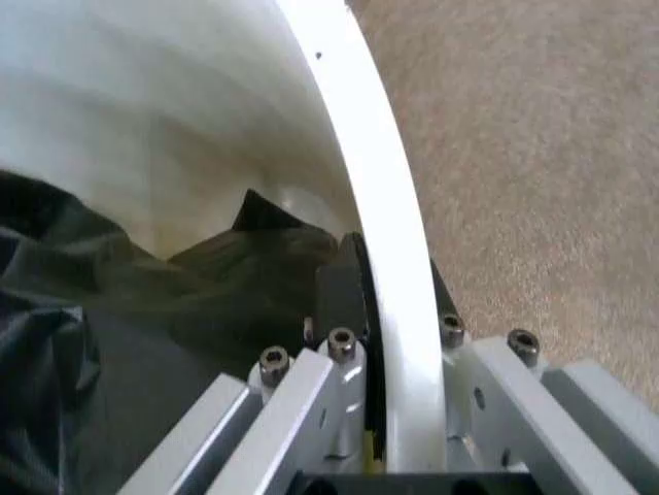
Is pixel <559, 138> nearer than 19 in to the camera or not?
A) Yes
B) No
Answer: A
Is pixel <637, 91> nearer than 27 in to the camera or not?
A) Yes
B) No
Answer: A
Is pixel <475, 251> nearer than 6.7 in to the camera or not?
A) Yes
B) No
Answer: B
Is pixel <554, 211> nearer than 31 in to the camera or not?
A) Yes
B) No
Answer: A
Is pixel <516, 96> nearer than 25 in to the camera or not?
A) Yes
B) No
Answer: A
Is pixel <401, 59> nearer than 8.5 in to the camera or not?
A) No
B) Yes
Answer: A
